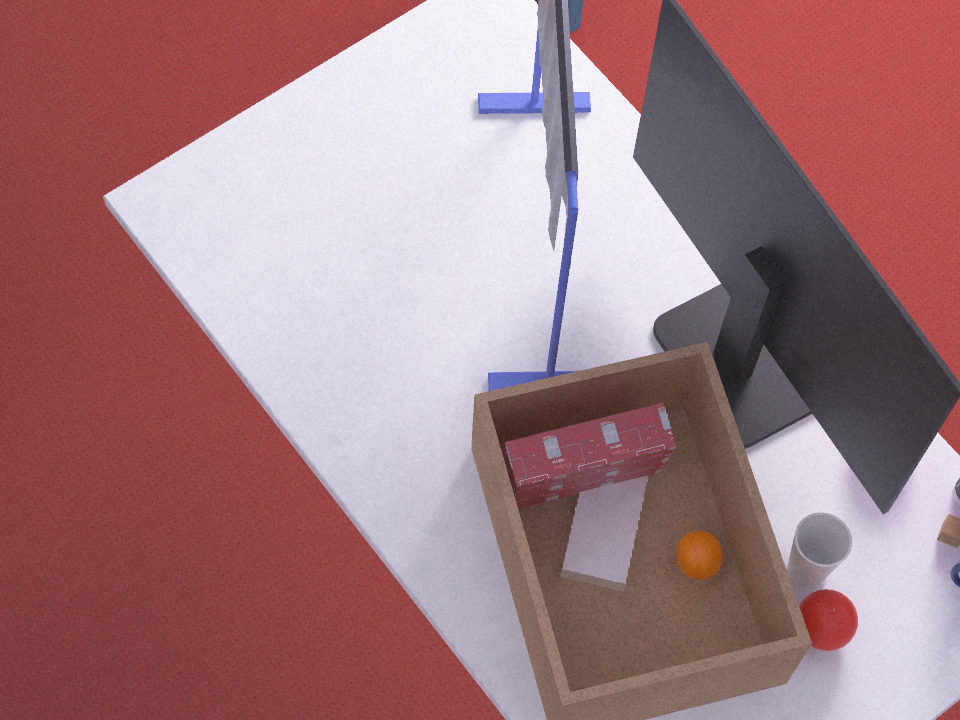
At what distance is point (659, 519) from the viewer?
240.4cm

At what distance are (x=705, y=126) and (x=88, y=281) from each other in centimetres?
150.4

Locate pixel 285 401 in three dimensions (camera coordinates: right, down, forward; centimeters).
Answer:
(-25.6, 5.5, 246.4)

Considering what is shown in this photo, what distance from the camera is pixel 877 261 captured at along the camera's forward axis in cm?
345.1

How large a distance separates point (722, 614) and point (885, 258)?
1293 millimetres

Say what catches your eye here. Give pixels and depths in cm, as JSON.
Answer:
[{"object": "box", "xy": [589, 455], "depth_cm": 224.1}, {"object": "monitor", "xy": [782, 277], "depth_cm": 224.6}]

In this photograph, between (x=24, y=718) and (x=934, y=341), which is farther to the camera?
(x=934, y=341)

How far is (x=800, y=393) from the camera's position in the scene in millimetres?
2368

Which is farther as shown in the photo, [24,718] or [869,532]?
[24,718]

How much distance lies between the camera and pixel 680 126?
232.6 cm

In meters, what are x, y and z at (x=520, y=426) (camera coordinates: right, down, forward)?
(0.052, 0.085, 2.383)

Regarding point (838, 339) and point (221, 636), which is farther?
point (221, 636)

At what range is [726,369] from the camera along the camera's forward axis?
8.160 ft

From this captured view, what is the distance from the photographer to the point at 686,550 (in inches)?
91.72

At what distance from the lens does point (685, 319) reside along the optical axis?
8.272ft

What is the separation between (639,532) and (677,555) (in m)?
0.069

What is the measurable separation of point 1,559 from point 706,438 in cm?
136.0

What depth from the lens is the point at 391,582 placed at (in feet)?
10.363
